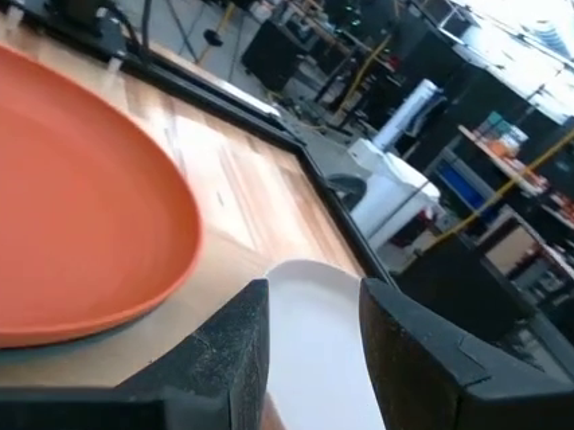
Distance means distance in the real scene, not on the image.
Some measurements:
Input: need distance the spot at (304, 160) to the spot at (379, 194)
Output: 199.8 cm.
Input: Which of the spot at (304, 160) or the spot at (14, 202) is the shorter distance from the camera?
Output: The spot at (14, 202).
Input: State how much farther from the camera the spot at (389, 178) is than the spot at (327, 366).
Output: 239.3 cm.
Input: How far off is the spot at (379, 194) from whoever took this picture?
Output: 261.2 cm.
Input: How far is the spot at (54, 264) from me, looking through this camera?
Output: 20.2 cm.
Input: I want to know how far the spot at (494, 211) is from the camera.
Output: 317.0 cm.
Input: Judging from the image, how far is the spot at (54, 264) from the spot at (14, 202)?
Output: 4.2 cm.
